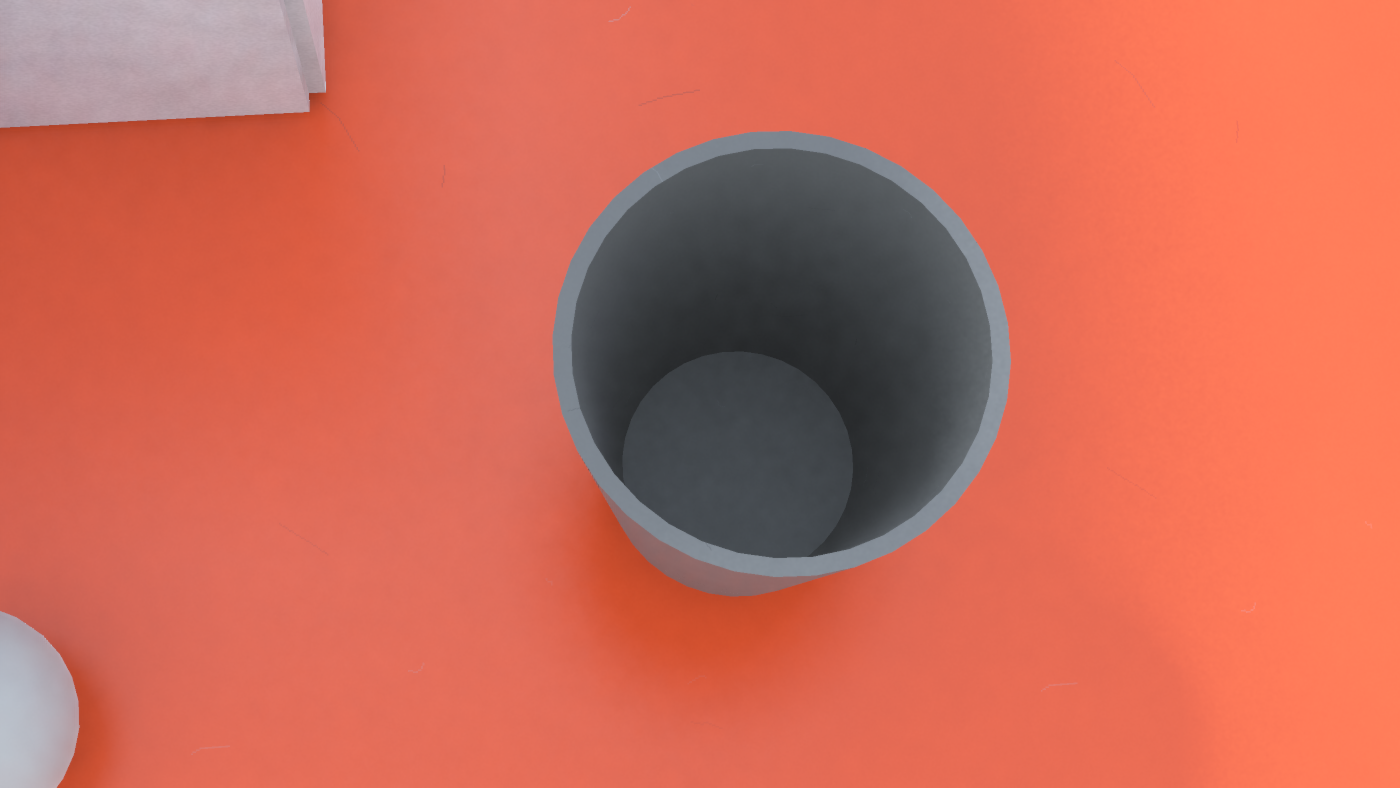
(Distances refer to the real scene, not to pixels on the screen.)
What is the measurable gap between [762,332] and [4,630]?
15.2 cm

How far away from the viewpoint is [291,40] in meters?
0.455

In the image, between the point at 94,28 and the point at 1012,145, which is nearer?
the point at 94,28

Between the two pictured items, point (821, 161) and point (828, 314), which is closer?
point (821, 161)

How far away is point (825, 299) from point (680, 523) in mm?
57

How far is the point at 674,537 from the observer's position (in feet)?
1.243

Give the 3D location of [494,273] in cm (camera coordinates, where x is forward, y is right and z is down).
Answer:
(48.6, -4.1, -2.4)

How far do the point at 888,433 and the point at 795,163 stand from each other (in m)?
0.072

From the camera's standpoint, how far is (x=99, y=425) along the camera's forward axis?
47.4cm

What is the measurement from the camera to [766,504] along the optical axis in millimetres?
475

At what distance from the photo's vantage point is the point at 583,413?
0.389m

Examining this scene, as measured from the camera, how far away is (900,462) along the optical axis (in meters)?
0.438

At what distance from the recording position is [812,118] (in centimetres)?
49.8

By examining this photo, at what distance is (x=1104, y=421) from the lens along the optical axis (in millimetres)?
487

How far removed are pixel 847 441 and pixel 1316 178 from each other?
0.115m

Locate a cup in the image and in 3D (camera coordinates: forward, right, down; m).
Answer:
(779, 360), at (0.481, 0.016, -0.007)

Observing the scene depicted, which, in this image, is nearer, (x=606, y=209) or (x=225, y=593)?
(x=606, y=209)

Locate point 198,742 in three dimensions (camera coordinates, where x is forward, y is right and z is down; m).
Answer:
(0.461, -0.096, 0.067)
